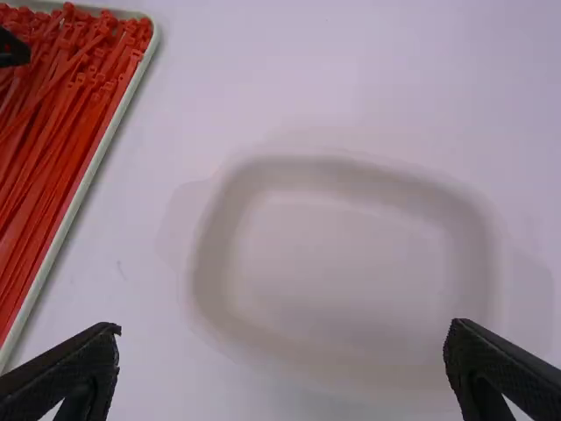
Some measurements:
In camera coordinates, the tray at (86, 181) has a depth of 28.9 cm.
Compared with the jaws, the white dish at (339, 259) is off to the right.
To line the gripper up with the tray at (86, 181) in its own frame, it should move 16.7 cm left and 2.8 cm down.
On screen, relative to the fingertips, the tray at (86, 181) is higher.
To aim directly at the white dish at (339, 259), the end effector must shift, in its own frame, down.
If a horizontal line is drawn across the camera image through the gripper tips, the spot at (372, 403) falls below it.
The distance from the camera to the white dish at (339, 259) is 24.8 cm.
